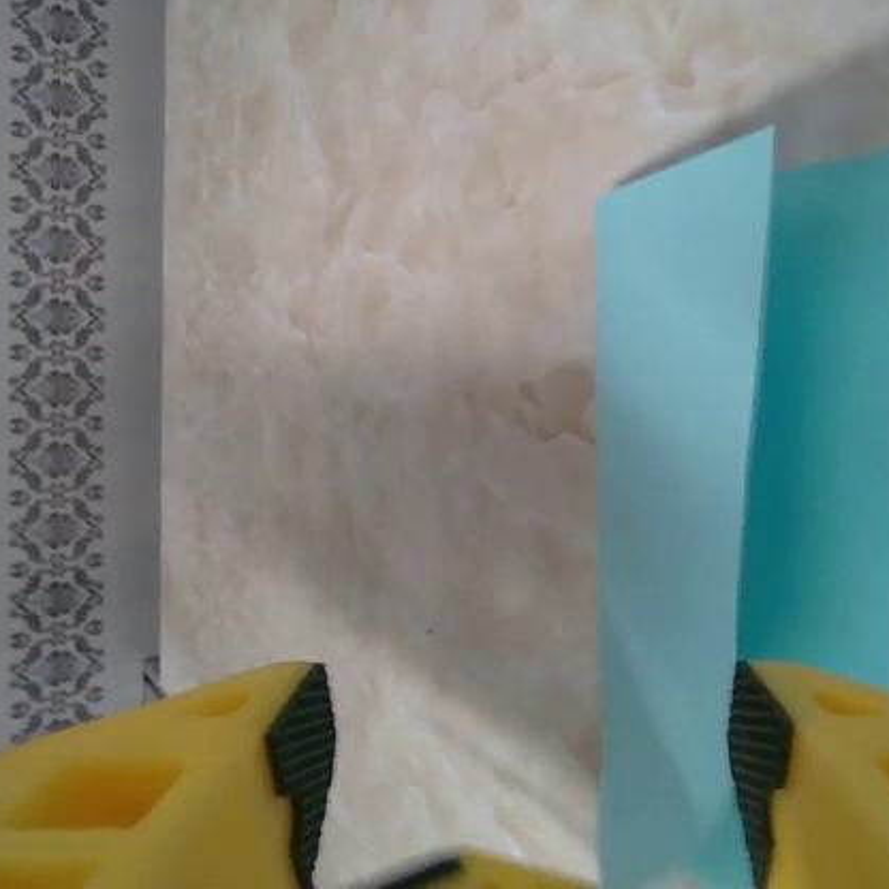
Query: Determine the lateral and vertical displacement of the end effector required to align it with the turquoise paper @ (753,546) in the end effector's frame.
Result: Move 5.9 centimetres right and 6.2 centimetres down.
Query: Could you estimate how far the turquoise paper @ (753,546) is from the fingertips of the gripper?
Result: Estimated at 14.1 centimetres.
